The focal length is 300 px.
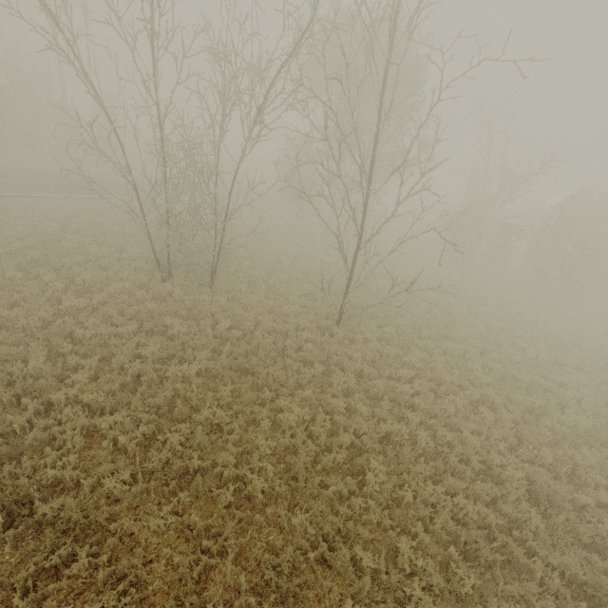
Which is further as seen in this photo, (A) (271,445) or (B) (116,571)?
(A) (271,445)

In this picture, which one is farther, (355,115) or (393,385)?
(355,115)

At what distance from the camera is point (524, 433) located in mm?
9562

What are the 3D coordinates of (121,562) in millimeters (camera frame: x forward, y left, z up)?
(5102, 3069, -4344)

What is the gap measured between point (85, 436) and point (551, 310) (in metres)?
24.3

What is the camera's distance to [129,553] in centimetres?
552

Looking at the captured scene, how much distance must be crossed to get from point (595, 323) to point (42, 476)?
26.5 metres

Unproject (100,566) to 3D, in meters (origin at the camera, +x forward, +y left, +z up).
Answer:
(5.29, 3.55, -4.57)

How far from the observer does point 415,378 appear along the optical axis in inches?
437

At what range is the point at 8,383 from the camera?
25.9 ft

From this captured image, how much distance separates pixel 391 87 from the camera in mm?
17844

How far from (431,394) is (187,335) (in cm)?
824

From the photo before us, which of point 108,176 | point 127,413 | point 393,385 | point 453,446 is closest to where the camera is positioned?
point 127,413

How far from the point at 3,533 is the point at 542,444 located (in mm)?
13790

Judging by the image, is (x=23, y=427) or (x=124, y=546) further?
(x=23, y=427)

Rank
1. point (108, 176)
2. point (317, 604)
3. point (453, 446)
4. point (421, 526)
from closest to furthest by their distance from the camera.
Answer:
1. point (317, 604)
2. point (421, 526)
3. point (453, 446)
4. point (108, 176)

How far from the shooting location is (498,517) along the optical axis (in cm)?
715

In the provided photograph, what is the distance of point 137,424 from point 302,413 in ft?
13.8

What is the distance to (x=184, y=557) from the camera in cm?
543

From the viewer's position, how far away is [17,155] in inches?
977

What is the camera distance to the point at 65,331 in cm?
920

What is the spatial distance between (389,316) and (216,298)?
8.24m
